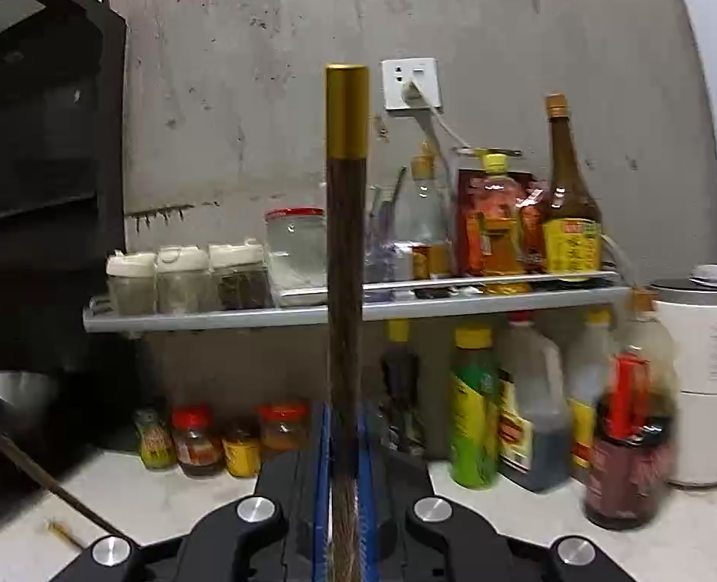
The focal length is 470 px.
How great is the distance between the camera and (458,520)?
0.239 ft

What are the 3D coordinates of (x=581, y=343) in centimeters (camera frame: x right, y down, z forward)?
(33.4, 7.6, 64.0)

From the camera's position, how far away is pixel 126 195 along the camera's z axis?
2.490ft

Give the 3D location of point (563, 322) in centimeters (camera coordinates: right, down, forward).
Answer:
(31.0, 4.5, 65.6)

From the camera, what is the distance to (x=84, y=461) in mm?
758

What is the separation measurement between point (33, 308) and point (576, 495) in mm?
1019

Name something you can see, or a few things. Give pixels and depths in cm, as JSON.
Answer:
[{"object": "wall shelf", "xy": [260, 315], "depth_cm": 61.0}]

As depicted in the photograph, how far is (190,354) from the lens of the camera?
774 millimetres

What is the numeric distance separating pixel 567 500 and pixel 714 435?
23.5 centimetres

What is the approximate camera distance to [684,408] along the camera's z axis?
1.651 ft

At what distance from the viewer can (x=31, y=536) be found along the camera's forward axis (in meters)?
0.48

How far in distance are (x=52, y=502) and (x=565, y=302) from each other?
33.37 inches

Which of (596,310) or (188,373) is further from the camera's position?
(188,373)

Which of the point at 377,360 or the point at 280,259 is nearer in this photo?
the point at 280,259

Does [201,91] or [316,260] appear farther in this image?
[201,91]

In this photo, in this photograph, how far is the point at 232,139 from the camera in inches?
28.76

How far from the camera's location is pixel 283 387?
29.95 inches

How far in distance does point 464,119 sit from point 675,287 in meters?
0.41
